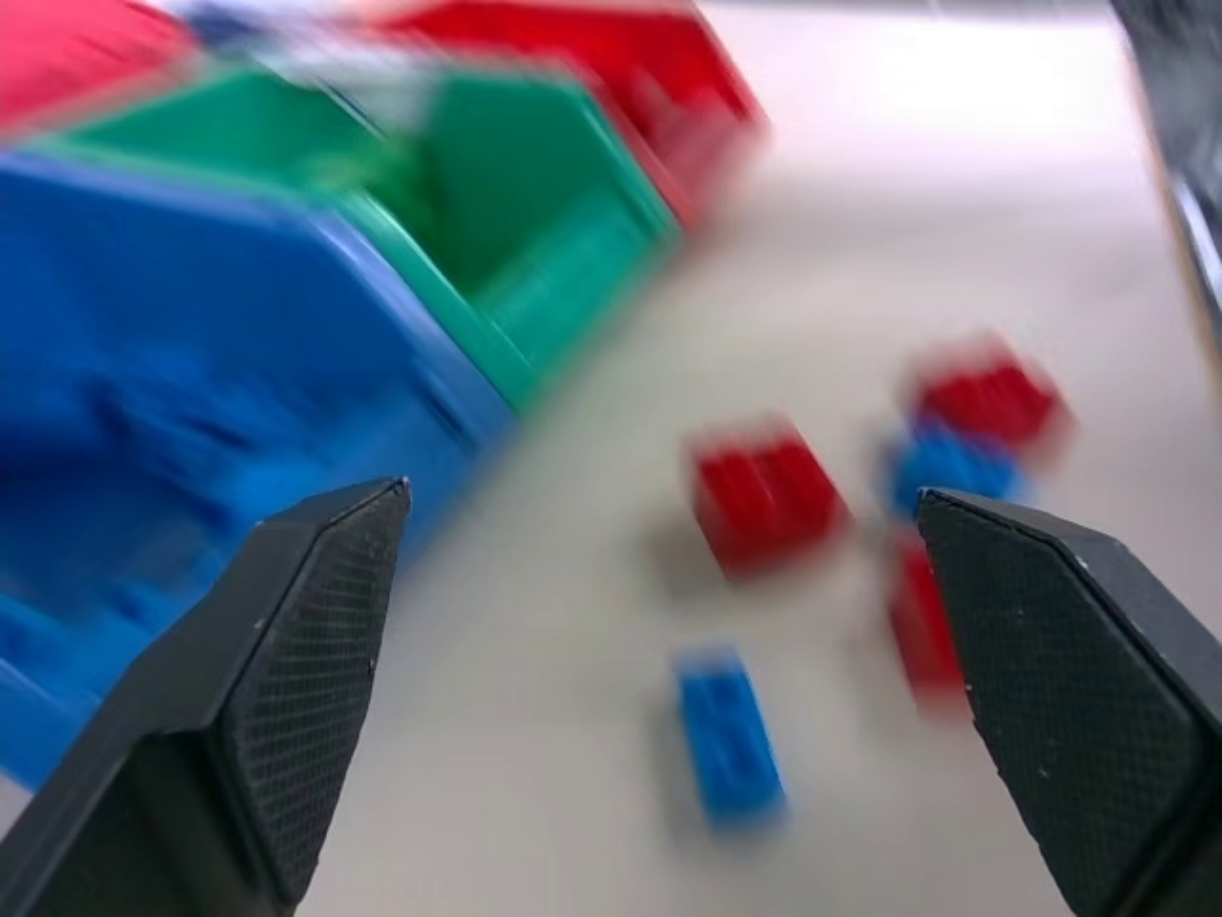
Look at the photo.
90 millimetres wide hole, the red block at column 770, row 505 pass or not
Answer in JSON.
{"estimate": true}
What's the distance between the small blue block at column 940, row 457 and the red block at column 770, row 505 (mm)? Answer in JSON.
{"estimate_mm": 51}
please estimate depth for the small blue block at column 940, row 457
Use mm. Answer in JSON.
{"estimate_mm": 207}
